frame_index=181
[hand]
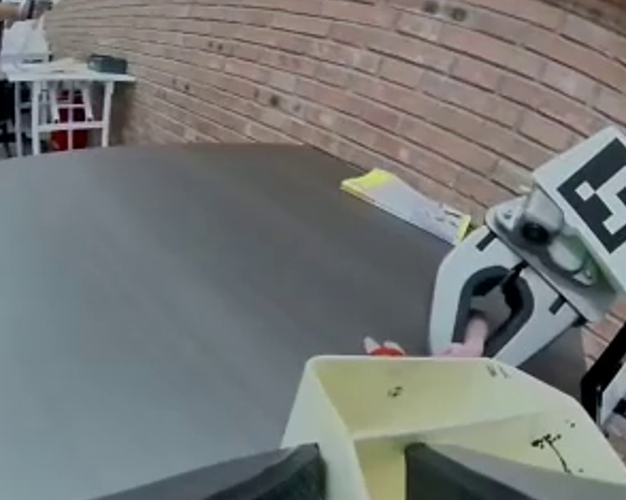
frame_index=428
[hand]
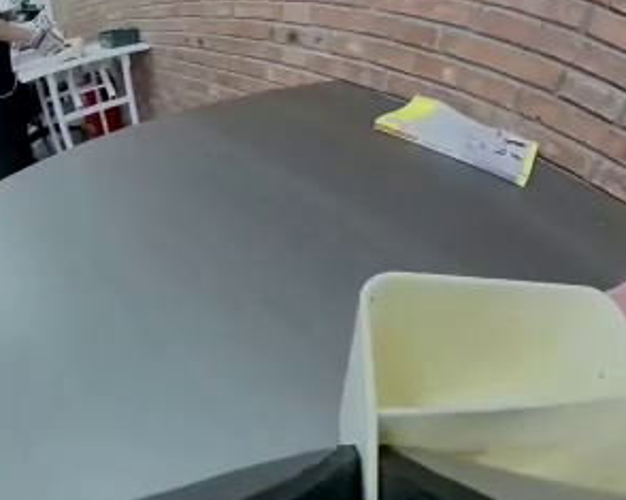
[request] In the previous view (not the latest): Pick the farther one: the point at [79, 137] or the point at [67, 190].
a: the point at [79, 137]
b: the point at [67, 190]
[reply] a
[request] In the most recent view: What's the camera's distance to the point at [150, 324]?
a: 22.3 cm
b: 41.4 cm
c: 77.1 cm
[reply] a
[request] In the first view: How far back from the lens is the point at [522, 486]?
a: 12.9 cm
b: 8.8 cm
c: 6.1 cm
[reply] c
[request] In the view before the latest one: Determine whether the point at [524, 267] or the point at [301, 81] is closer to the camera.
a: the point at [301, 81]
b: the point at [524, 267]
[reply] b
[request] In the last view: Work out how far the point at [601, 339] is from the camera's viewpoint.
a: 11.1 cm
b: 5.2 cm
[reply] a
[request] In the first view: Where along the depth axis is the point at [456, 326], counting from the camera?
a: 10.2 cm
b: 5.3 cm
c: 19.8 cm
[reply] c
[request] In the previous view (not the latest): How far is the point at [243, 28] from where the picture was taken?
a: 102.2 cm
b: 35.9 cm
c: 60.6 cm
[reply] a
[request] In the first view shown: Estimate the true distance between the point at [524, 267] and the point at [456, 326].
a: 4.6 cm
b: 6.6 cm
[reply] b
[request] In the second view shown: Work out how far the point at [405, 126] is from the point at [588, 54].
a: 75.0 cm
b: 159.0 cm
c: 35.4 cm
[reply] c
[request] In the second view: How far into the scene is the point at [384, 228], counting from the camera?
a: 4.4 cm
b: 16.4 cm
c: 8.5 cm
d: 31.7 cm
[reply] d
